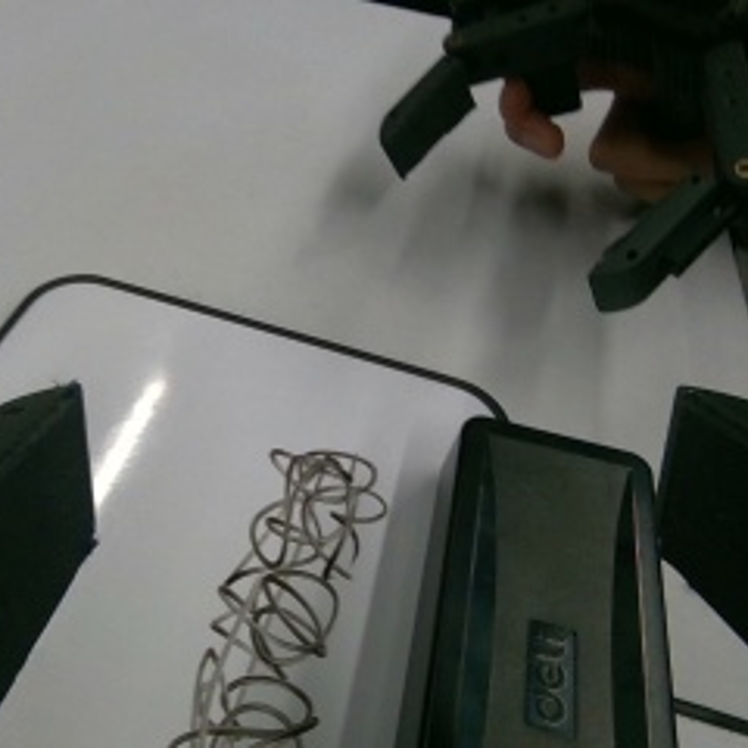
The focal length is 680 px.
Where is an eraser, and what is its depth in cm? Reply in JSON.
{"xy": [543, 593], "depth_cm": 14.4}
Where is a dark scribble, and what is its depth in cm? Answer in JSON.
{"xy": [285, 609], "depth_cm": 16.5}
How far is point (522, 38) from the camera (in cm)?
22.6
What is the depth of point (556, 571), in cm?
14.7
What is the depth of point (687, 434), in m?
0.09
